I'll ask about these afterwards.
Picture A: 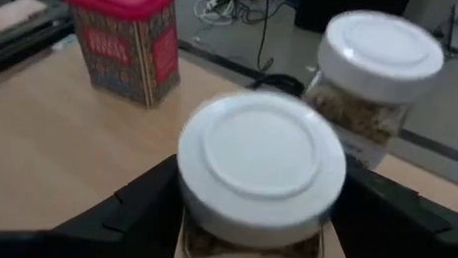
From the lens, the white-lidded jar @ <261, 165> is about 3.3 inches away.
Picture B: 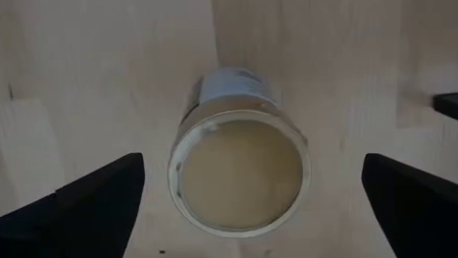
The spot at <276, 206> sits 5.2 inches from the camera.
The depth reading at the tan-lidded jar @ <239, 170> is 5.0 inches.
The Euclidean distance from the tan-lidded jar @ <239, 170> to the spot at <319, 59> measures 5.3 inches.
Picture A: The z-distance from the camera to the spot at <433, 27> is 88.5 inches.
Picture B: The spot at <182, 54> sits 8.7 inches from the camera.
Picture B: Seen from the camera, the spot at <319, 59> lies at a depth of 8.9 inches.
